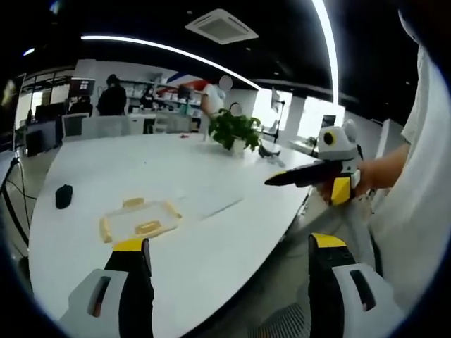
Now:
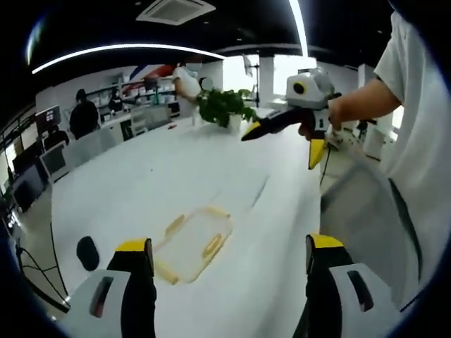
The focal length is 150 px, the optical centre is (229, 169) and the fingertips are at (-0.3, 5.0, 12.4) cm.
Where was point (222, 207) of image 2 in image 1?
[178, 207]
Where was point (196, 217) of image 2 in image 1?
[154, 207]
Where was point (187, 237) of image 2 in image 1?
[137, 216]
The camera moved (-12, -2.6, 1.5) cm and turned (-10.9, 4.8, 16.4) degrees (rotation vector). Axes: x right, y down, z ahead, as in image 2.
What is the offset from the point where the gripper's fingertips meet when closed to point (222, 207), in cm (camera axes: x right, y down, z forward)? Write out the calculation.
Same point in image 1: (178, 207)
Lens distortion: small
Without the rotation = (178, 207) rotated by (10.9, -4.8, -16.4) degrees = (175, 193)
Parallax in x = 175 - 222 = -47 px
Pixels from centre = 175 - 229 = -54 px
Depth = (focal length * move right - pixels from centre * move ahead) / parallax = (150 * (-12) - (-54) * 1.5) / (-47) = (-1800 - (-81)) / (-47) = -1719 / (-47) = 36.6 cm
Right of the camera ~ -1.7 cm
Down from the camera ~ 9.5 cm
Offset = (right, down, depth) - fingertips = (-1.7, 9.5, 36.6) - (-0.3, 5.0, 12.4) = (-1.4, 4.5, 24.2) cm
Would the fingertips close on that exact spot? no
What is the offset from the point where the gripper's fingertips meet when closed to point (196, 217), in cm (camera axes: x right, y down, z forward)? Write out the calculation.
Same point in image 1: (154, 207)
Lens distortion: too large to triangulate
Depth ~ 33.5 cm
Right of the camera ~ -7.8 cm
Down from the camera ~ 11.4 cm
Offset = (right, down, depth) - fingertips = (-7.8, 11.4, 33.5) - (-0.3, 5.0, 12.4) = (-7.5, 6.4, 21.1) cm
Would the fingertips close on that exact spot? no
